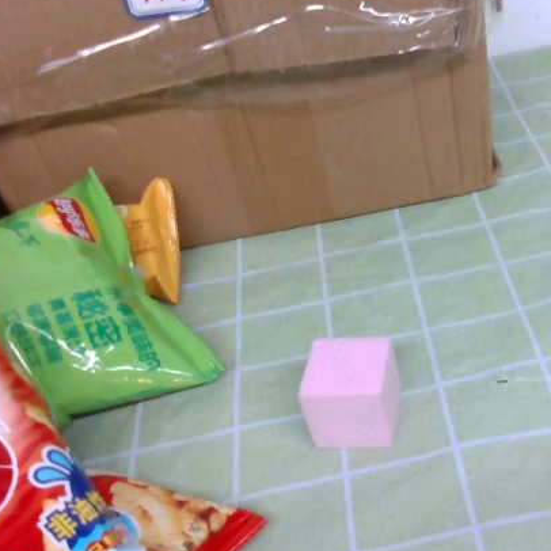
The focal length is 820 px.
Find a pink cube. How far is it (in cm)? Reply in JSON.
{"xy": [350, 391], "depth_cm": 35.2}
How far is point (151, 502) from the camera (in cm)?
33.8
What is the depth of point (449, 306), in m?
0.436
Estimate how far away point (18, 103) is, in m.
0.428
